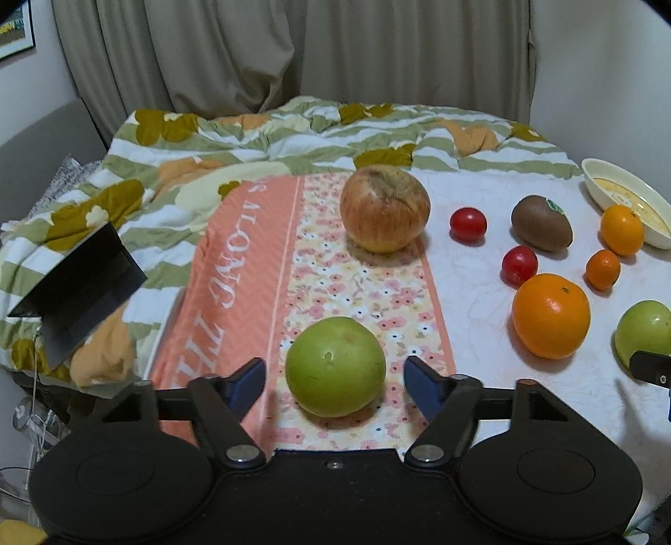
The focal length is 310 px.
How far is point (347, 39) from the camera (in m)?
1.041
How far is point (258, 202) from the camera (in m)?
0.308
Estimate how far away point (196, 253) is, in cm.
23.7
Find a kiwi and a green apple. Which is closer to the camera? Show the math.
Kiwi: pixel (539, 222), depth ≈ 22.9 cm
Green apple: pixel (336, 367), depth ≈ 14.3 cm
Comparison: 14.3 < 22.9
Answer: green apple
